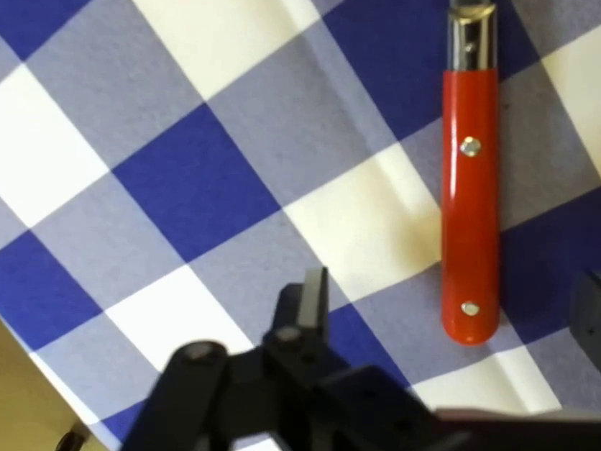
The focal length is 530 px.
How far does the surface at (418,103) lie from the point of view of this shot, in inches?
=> 5.9in or so.
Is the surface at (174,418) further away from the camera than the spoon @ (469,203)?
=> no
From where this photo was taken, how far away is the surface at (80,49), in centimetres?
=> It's 16.8cm away.
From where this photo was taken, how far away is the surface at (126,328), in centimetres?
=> 21.8cm.
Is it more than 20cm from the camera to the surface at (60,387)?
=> yes
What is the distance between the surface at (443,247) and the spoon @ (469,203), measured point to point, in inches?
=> Around 0.7in, point to point.
